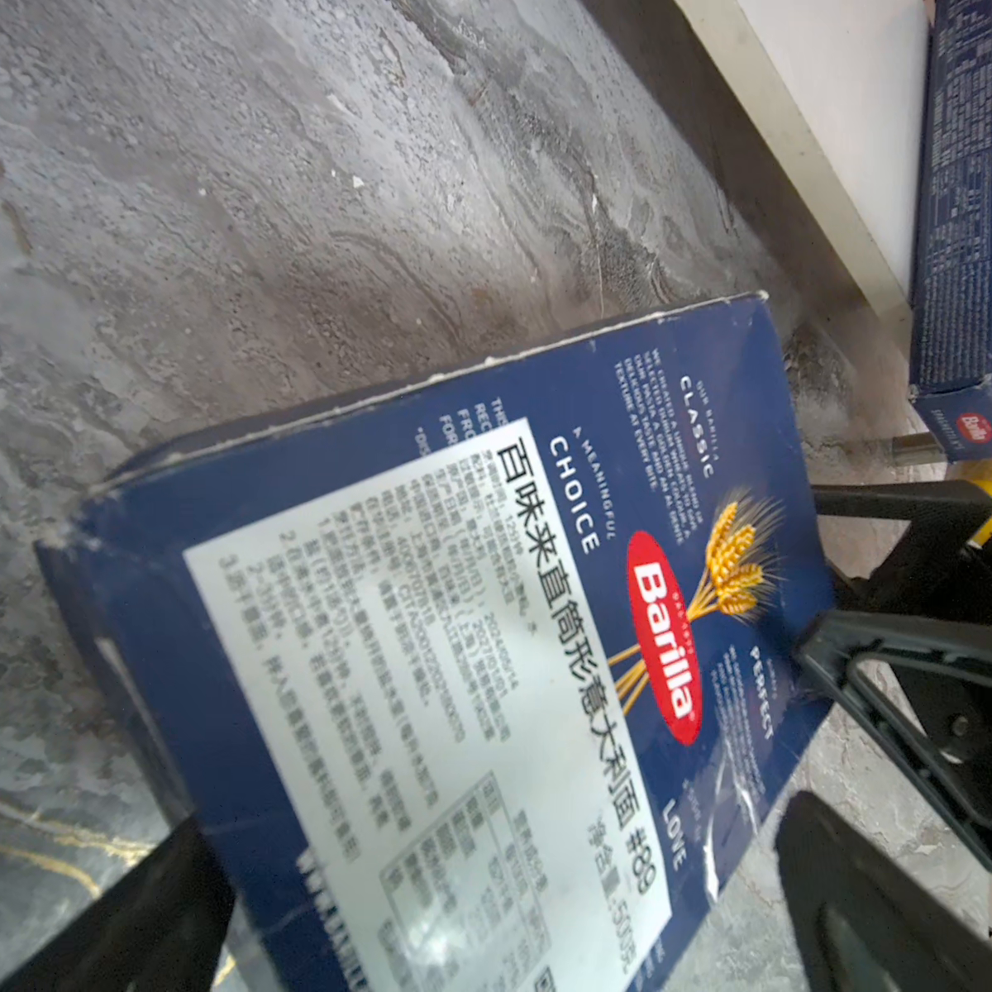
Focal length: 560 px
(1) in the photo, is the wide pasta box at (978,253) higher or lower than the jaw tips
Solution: higher
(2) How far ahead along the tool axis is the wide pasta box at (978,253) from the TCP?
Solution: about 0.230 meters
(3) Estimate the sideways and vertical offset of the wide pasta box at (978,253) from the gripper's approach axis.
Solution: right: 0.233 meters; up: 0.073 meters
